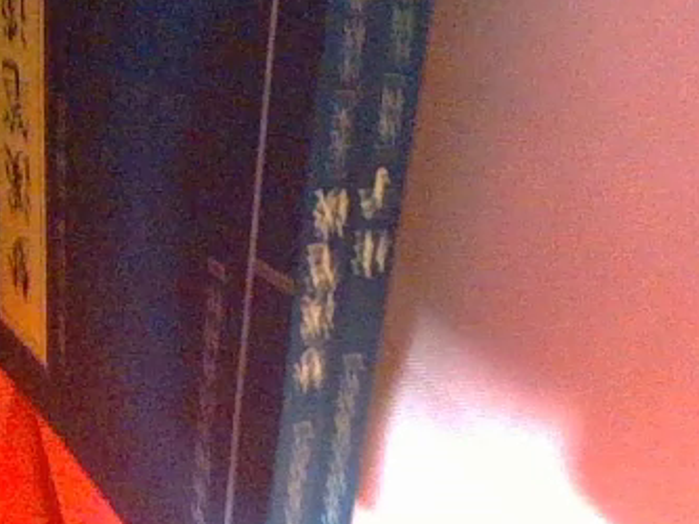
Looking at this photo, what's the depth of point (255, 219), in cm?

11 cm

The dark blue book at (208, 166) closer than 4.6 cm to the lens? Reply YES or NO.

NO

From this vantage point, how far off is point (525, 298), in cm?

11 cm

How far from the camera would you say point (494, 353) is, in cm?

12 cm

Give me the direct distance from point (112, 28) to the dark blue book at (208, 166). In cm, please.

3 cm

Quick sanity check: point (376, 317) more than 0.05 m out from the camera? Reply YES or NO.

YES

